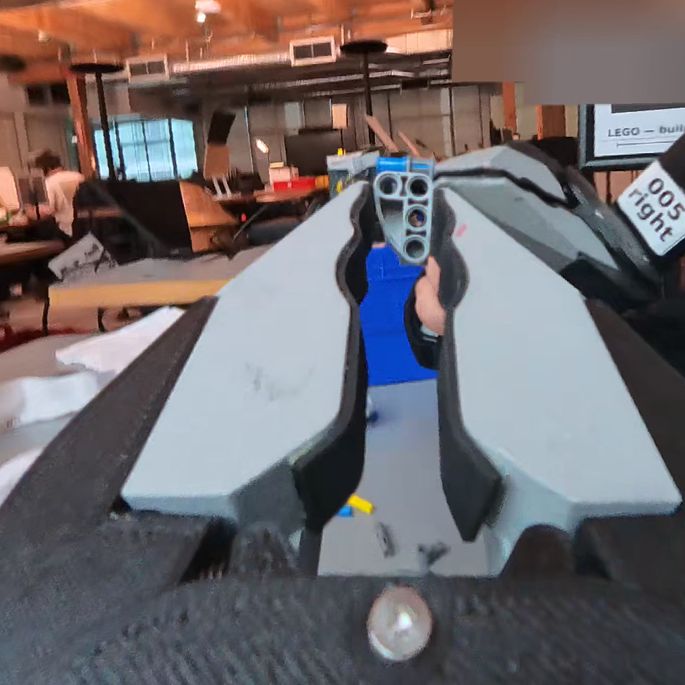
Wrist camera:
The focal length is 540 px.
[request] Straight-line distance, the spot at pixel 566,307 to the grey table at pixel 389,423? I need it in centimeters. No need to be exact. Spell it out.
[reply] thirty-five centimetres
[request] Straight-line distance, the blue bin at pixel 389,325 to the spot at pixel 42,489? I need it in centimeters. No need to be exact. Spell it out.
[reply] forty-two centimetres
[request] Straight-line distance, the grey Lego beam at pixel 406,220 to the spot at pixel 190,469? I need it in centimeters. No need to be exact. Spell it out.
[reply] nine centimetres
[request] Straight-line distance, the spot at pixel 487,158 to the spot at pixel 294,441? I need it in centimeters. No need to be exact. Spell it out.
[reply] fourteen centimetres
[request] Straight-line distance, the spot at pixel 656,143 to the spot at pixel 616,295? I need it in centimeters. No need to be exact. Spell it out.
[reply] sixty-seven centimetres
